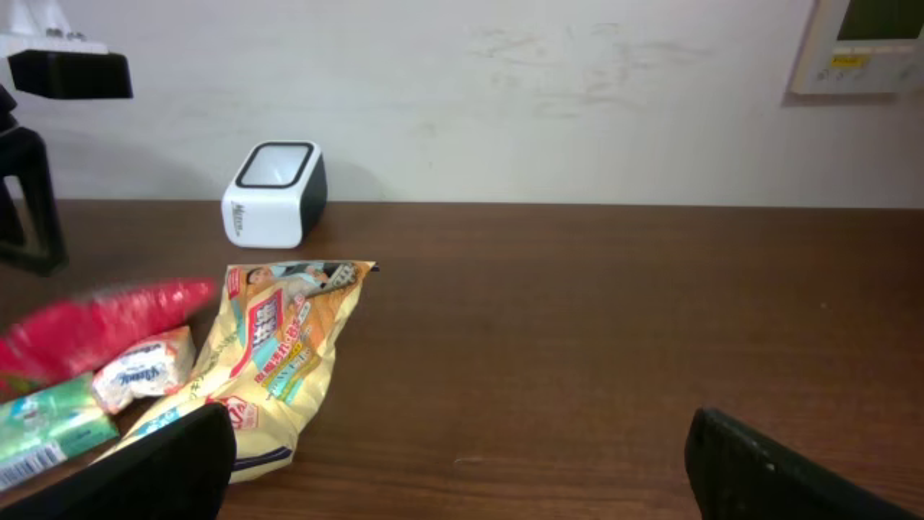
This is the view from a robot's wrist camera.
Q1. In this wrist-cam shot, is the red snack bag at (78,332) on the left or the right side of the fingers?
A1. My answer: left.

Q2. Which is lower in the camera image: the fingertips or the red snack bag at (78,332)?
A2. In the camera image, the fingertips appear lower than the red snack bag at (78,332).

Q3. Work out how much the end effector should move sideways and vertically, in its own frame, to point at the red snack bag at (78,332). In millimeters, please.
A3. It's 274 mm to the left and 116 mm down.

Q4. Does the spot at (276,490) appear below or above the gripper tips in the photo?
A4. In the photo, the spot at (276,490) is below the gripper tips.

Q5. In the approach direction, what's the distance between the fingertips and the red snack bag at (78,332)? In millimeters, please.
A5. Approx. 207 mm.

